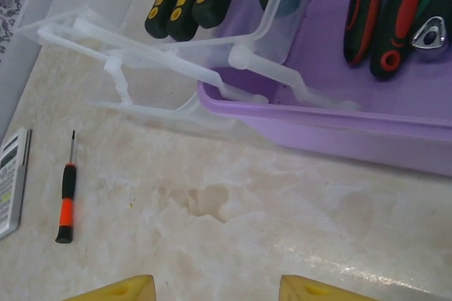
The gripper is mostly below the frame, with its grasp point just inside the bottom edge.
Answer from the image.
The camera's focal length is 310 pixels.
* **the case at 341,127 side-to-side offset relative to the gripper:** right by 48 mm
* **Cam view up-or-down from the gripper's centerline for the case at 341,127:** up
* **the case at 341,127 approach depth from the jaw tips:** 47 mm
